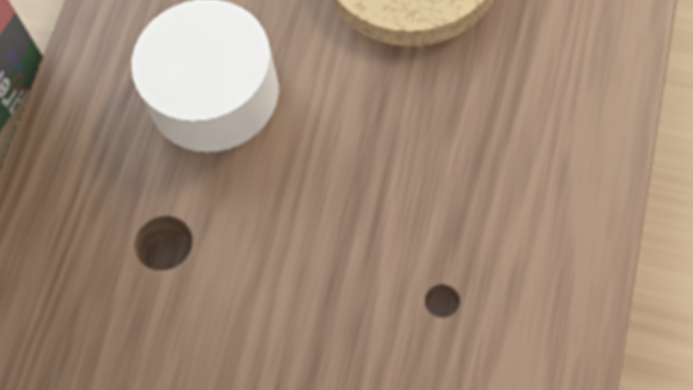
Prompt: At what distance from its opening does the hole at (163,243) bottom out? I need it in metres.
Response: 0.011

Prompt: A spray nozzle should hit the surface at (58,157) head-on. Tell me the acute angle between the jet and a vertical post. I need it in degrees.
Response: 0

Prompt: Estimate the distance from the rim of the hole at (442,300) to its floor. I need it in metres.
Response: 0.006

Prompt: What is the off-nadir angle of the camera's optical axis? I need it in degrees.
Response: 24

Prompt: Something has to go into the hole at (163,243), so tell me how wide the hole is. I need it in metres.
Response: 0.014

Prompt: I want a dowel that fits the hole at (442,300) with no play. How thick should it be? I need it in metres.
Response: 0.008

